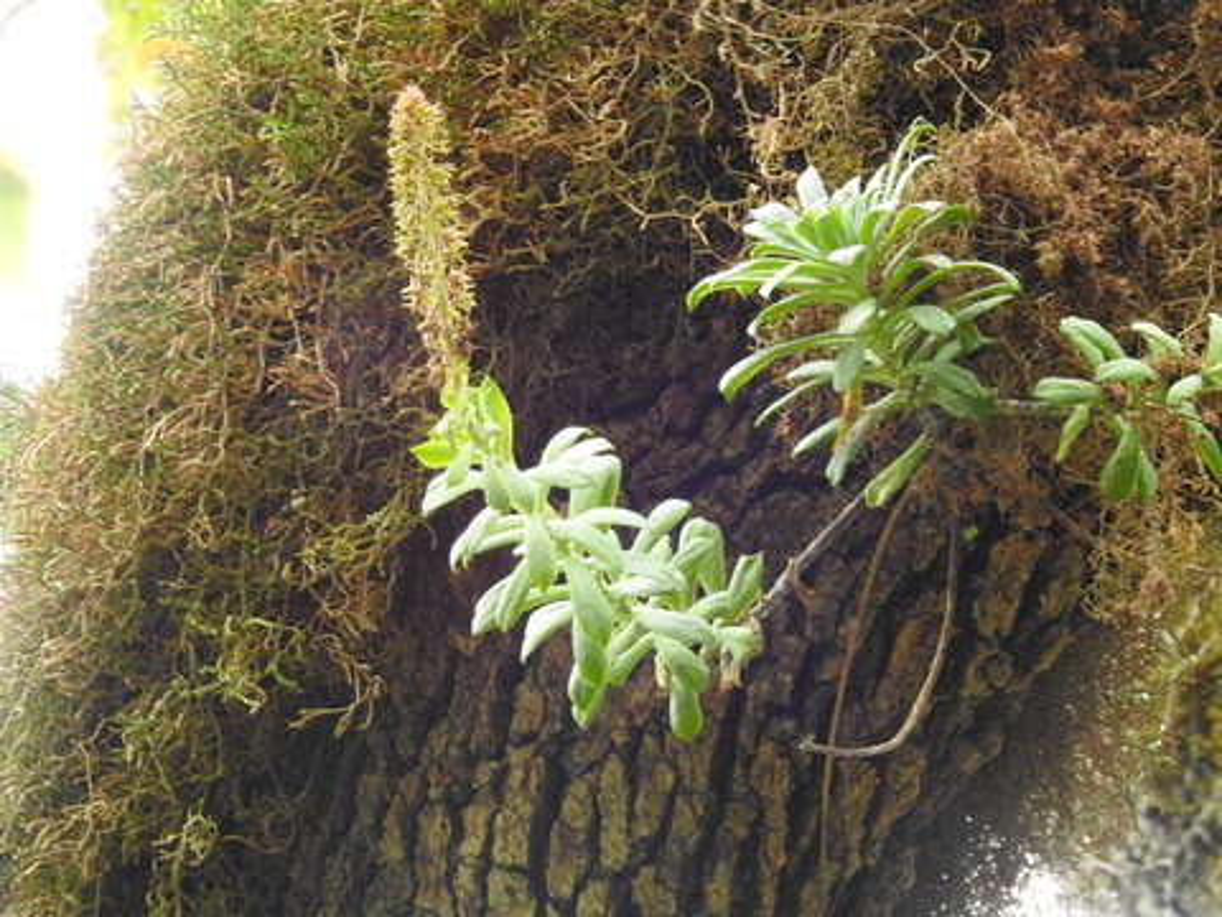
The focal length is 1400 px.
- Along whichever side is longest, how long is the fleshy green leaf located at <1067, 393>?
- At full length, the fleshy green leaf located at <1067, 393> measures close to 2.5 cm.
- Is the width of the rosette of leaves located at <866, 306> above 9 cm?
- Yes.
- Edge to edge, how wide is the fleshy green leaf located at <1067, 393>?
- The width across the fleshy green leaf located at <1067, 393> works out to 0.9 cm.
- Give me the depth of the rosette of leaves located at <866, 306>.
- The rosette of leaves located at <866, 306> is at a depth of 48.0 cm.
